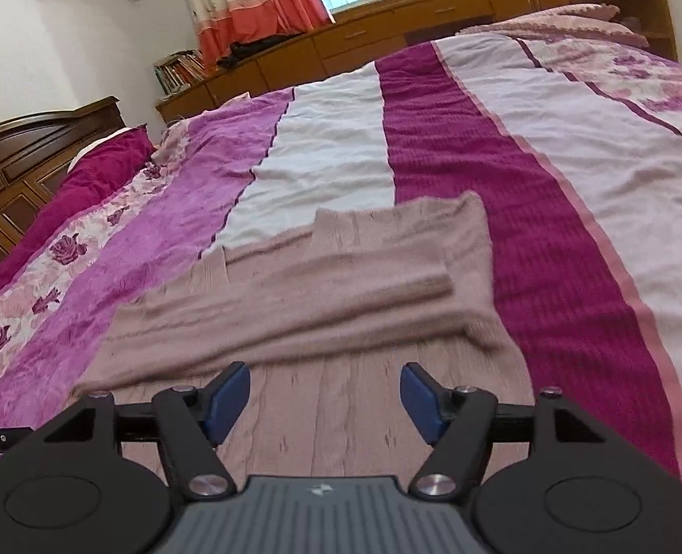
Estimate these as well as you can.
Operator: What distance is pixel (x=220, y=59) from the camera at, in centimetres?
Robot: Roughly 216.8 cm.
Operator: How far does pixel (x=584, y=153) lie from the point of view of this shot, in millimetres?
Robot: Around 364 mm.
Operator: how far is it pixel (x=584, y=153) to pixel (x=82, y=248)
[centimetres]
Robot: Roughly 113.7 cm.
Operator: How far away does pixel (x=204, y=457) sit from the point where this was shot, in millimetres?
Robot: 62 mm, roughly.
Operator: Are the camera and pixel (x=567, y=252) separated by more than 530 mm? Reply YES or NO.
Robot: NO
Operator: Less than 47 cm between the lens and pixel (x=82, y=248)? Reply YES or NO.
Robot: NO
